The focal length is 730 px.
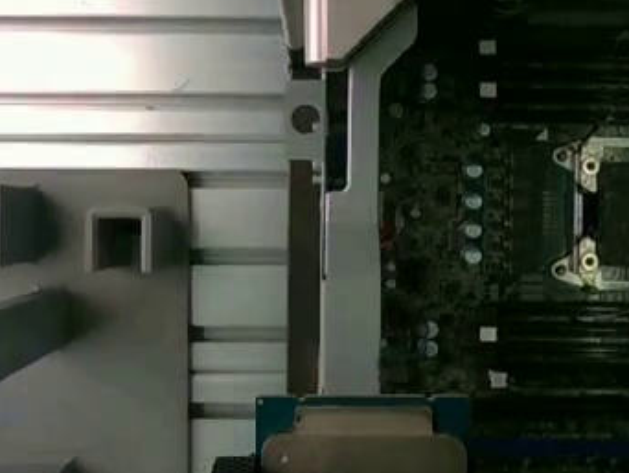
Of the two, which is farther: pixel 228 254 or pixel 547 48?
pixel 228 254

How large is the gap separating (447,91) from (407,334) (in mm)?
120

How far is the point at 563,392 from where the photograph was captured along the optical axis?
360 mm

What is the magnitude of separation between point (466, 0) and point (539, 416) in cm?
20.2

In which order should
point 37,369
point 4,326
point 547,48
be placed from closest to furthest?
point 4,326 < point 547,48 < point 37,369

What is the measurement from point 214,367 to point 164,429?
40 millimetres

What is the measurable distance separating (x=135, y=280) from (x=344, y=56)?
0.676ft

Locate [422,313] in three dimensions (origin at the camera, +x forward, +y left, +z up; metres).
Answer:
(0.358, -0.052, -0.037)

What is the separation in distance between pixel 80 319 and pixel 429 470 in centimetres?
26.5

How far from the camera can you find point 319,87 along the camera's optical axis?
0.726 feet

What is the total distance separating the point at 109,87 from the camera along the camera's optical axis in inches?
14.75

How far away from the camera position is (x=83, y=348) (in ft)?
1.23

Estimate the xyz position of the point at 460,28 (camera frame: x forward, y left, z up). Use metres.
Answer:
(0.342, -0.070, 0.099)

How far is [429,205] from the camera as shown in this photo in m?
0.36

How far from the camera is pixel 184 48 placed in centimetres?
37.4

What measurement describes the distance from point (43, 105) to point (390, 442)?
11.59 inches

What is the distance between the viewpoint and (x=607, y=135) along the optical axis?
353 mm

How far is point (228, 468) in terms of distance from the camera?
5.91 inches

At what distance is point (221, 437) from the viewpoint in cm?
38.2

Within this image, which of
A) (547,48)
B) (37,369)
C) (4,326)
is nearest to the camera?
(4,326)

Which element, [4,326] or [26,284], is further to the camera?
[26,284]

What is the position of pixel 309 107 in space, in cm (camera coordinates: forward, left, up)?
(22.4, 0.1, 4.0)
